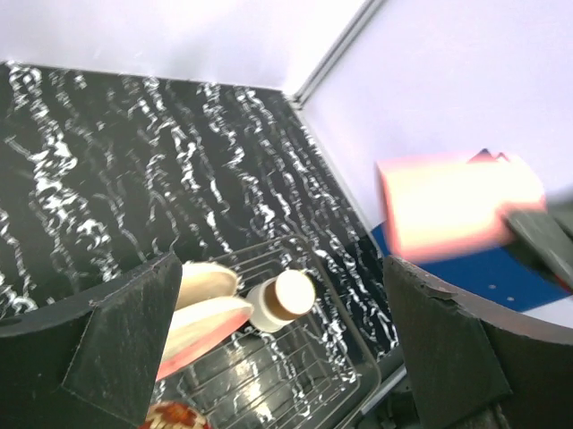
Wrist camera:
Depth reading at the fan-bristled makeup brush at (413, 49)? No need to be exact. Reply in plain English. I can't spot any fan-bristled makeup brush.
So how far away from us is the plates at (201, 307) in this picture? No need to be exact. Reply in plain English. It's roughly 30 cm from the lens.
